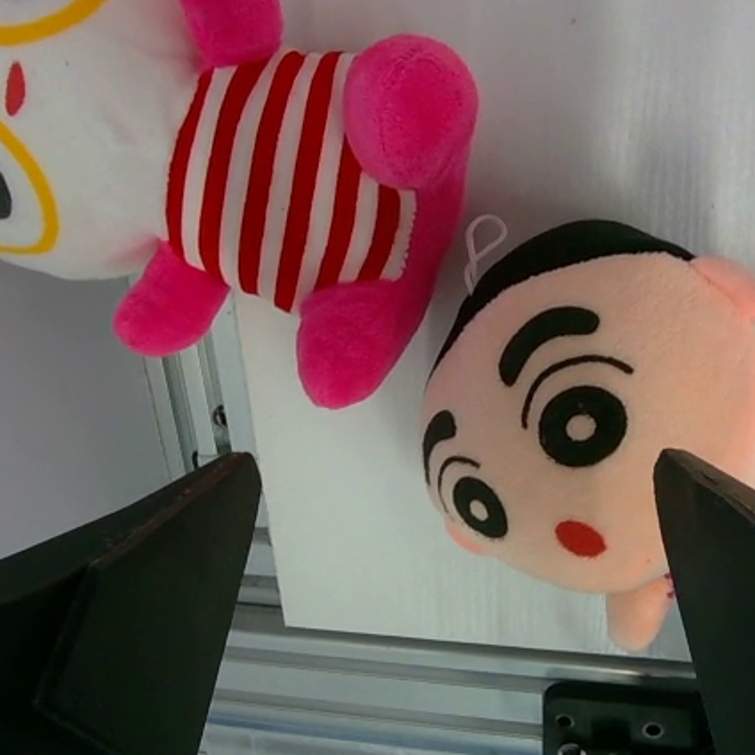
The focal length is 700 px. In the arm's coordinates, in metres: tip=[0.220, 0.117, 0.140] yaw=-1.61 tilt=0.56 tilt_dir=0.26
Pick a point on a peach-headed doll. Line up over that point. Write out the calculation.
Peach-headed doll: at (608, 348)
Spot straight below the gripper: (483, 400)
Error right in the image ≈ 0.031 m
Error up in the image ≈ 0.019 m
Image right, in the arm's axes = (cos(yaw), sin(yaw)) = (cos(-1.61), sin(-1.61)) = (-0.039, -0.999)
Image up, in the arm's axes = (-sin(yaw), cos(yaw)) = (0.999, -0.039)
Move = error right × image right + error up × image up = 0.031 × (-0.039, -0.999) + 0.019 × (0.999, -0.039) = (0.018, -0.032) m
New position = tip + move = (0.220, 0.117) + (0.018, -0.032) = (0.238, 0.085) m
Distance to move = √(0.018² + (-0.032)²) = 0.037 m
Lined up already (within 0.02 m)? 0.037 ≥ 0.02, so no
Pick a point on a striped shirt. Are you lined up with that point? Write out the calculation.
Striped shirt: at (275, 211)
Spot straight below the gripper: (483, 400)
Error right in the image ≈ -0.065 m
Error up in the image ≈ 0.048 m
Image right, in the arm's axes = (cos(yaw), sin(yaw)) = (cos(-1.61), sin(-1.61)) = (-0.039, -0.999)
Image up, in the arm's axes = (-sin(yaw), cos(yaw)) = (0.999, -0.039)
Move = error right × image right + error up × image up = -0.065 × (-0.039, -0.999) + 0.048 × (0.999, -0.039) = (0.050, 0.063) m
New position = tip + move = (0.220, 0.117) + (0.050, 0.063) = (0.270, 0.180) m
Distance to move = √(0.050² + 0.063²) = 0.080 m
Lined up (within 0.02 m)? 0.080 ≥ 0.02, so no
